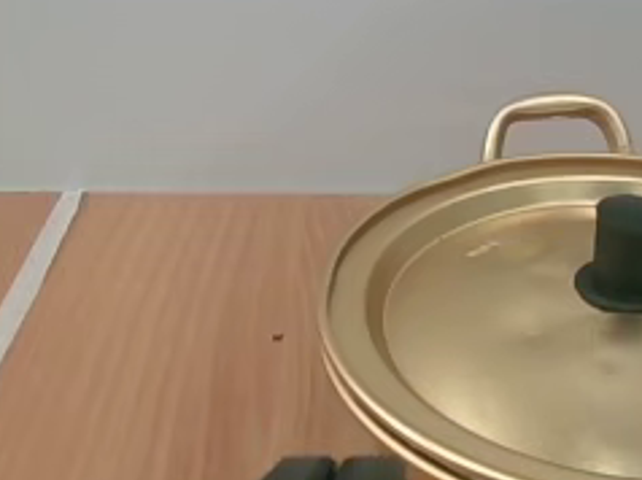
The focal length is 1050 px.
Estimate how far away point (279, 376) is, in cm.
37.0
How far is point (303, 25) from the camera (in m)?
0.450
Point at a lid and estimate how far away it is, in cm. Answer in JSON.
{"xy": [592, 333], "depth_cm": 26.3}
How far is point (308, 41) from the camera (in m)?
0.454
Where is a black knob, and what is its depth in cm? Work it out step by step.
Position in the image: (624, 279)
Edges: (624, 310), (632, 194)
Apparent span = sqrt((632 - 624)**2 + (310 - 194)**2) = 116 px
Physical span ~ 3.0 cm
Distance from the camera = focal length * physical span / apparent span = 1050 * 3.0 / 116 = 27.2 cm
